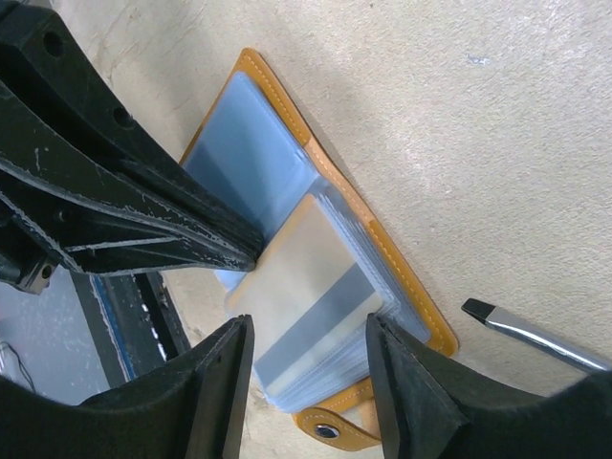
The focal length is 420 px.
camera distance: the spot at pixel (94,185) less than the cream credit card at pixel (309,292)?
yes
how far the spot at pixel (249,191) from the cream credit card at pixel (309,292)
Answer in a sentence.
The distance separating the spot at pixel (249,191) and the cream credit card at pixel (309,292) is roughly 57 mm.
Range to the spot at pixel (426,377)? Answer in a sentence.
The spot at pixel (426,377) appears at a camera distance of 86 mm.
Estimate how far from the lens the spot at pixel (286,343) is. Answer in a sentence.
Along the camera's viewing axis, the spot at pixel (286,343) is 185 mm out.
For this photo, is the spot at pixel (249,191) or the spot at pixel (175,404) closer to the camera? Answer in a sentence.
Of the spot at pixel (249,191) and the spot at pixel (175,404), the camera is closer to the spot at pixel (175,404).
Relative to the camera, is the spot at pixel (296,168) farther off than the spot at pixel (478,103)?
yes
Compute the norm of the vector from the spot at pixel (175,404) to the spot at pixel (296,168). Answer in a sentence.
The distance separating the spot at pixel (175,404) and the spot at pixel (296,168) is roughly 118 mm.
